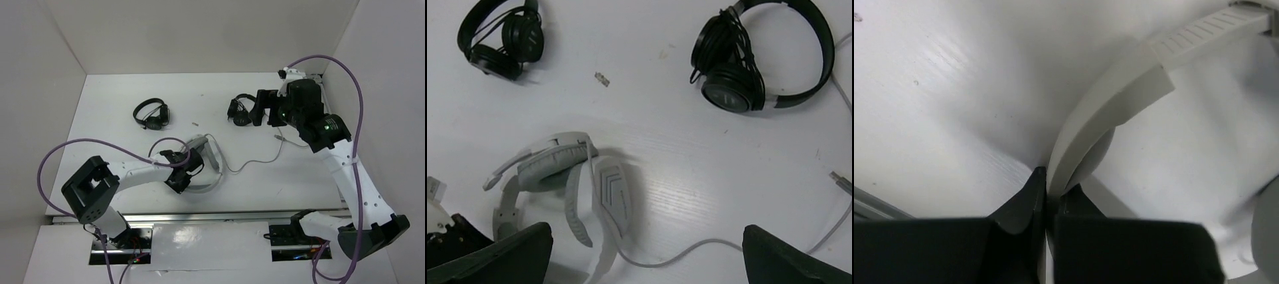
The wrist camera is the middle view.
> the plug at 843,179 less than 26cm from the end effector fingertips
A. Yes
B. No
B
